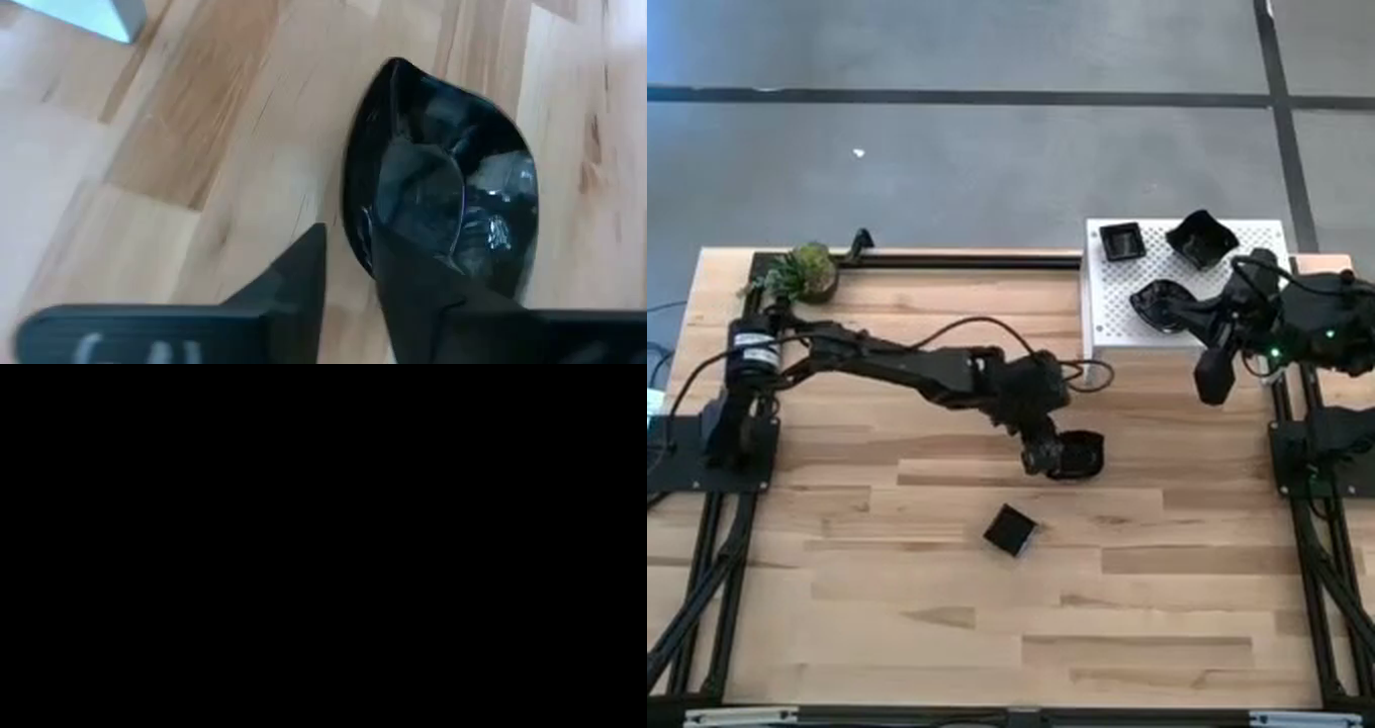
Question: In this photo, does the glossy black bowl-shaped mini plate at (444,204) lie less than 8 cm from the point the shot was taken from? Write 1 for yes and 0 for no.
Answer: 0

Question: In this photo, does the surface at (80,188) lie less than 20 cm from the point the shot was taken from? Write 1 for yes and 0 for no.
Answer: 1

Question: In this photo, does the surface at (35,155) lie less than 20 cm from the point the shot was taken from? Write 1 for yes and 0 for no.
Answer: 1

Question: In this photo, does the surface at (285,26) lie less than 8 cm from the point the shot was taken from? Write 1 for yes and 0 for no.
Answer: 0

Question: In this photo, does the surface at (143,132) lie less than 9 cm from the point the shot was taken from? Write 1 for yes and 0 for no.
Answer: 0

